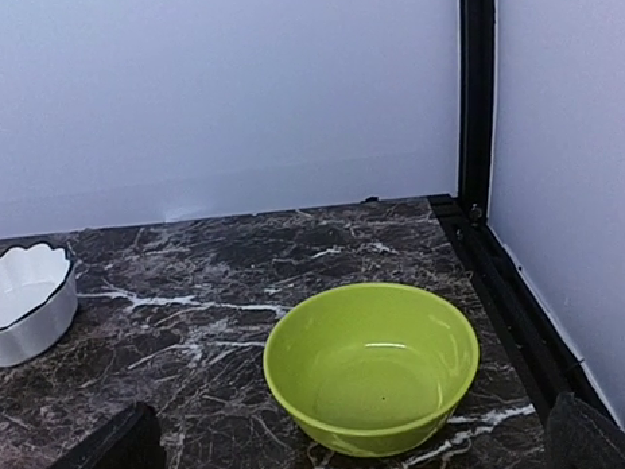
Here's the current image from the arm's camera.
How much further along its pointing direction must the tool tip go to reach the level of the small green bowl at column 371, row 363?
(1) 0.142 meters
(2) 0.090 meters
(1) 0.142 meters
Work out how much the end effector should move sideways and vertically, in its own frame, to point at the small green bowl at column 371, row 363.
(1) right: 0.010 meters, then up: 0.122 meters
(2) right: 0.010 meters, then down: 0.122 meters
(2) right: 0.010 meters, then down: 0.122 meters
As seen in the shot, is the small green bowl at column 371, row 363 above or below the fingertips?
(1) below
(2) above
(2) above
